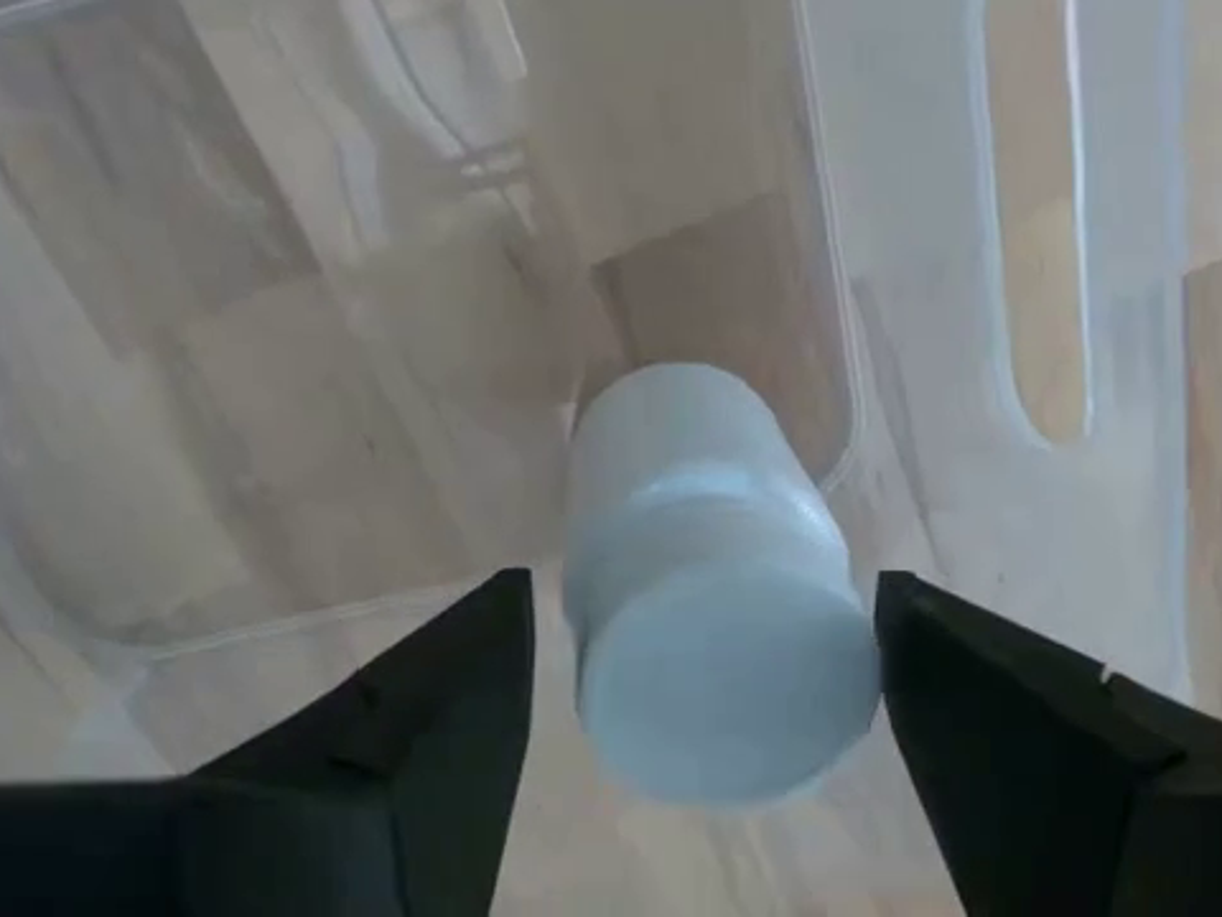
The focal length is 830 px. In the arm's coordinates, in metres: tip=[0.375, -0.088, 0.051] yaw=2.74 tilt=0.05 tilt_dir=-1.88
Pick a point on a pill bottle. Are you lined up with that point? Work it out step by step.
Pill bottle: pixel (716, 584)
Spot straight below the gripper: (719, 602)
Gap right in the image ≈ -0.002 m
Gap up in the image ≈ 0.011 m
Image right, in the arm's axes = (cos(yaw), sin(yaw)) = (cos(2.74), sin(2.74)) = (-0.920, 0.391)
Image up, in the arm's axes = (-sin(yaw), cos(yaw)) = (-0.391, -0.920)
Move = gap right × image right + gap up × image up = -0.002 × (-0.920, 0.391) + 0.011 × (-0.391, -0.920) = (-0.002, -0.011) m
New position = tip + move = (0.375, -0.088) + (-0.002, -0.011) = (0.373, -0.099) m
Distance to move = √((-0.002)² + (-0.011)²) = 0.011 m
Lined up (within 0.02 m)? 0.011 < 0.02, so yes
